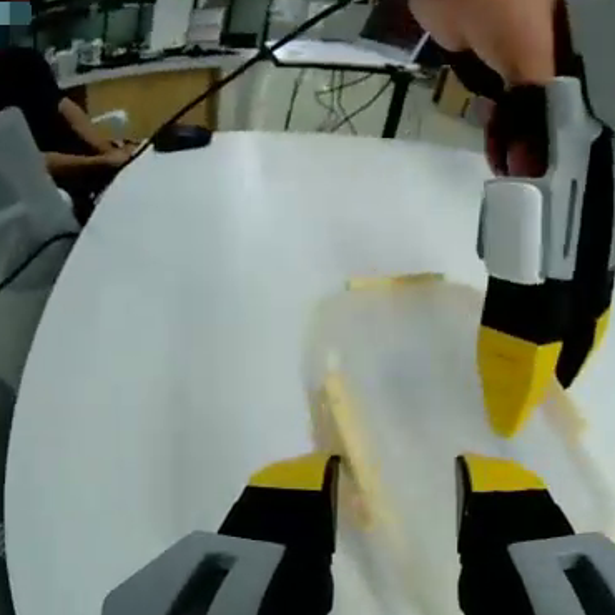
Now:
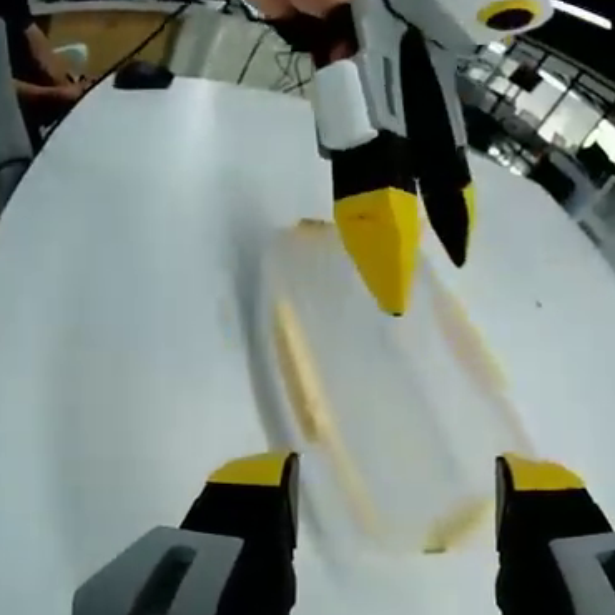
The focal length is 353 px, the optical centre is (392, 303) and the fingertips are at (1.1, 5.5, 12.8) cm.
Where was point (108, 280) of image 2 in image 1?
[164, 352]
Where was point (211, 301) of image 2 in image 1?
[268, 366]
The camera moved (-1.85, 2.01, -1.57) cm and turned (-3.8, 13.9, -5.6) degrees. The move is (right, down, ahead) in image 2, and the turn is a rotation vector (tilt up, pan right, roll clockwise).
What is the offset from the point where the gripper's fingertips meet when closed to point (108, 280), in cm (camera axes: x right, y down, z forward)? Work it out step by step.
Match in image 1: (164, 352)
Lens distortion: too large to triangulate
Depth by eye ≈ 17.7 cm
Right of the camera ≈ -18.8 cm
Down from the camera ≈ -1.5 cm
From the fingertips = (right, down, depth) - fingertips = (-18.8, -1.5, 17.7) - (1.1, 5.5, 12.8) = (-19.9, -7.0, 4.9) cm
Between the fingers? no
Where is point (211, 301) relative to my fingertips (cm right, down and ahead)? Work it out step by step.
Match in image 1: (268, 366)
Lens distortion: too large to triangulate
Depth by eye ≈ 21.3 cm
Right of the camera ≈ -12.0 cm
Down from the camera ≈ -0.1 cm
From the fingertips = (right, down, depth) - fingertips = (-12.0, -0.1, 21.3) - (1.1, 5.5, 12.8) = (-13.1, -5.6, 8.5) cm
Between the fingers? no
